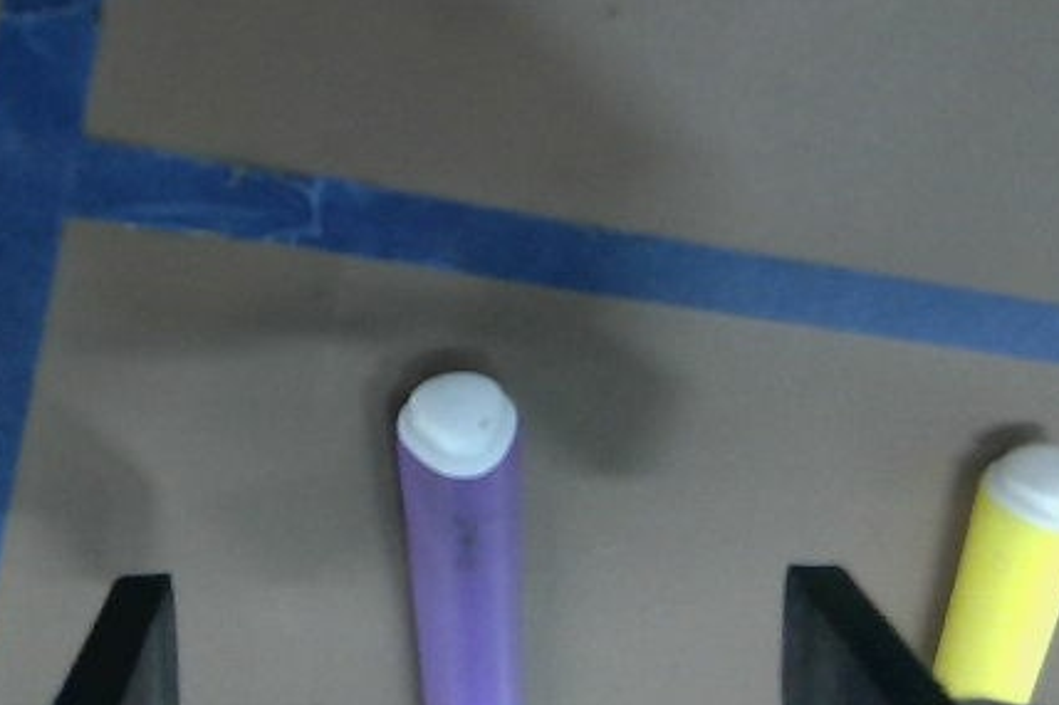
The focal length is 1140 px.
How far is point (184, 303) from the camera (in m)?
0.146
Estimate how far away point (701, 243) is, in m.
0.155
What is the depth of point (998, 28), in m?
0.145
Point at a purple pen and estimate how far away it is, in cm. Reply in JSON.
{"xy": [468, 589], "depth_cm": 17.1}
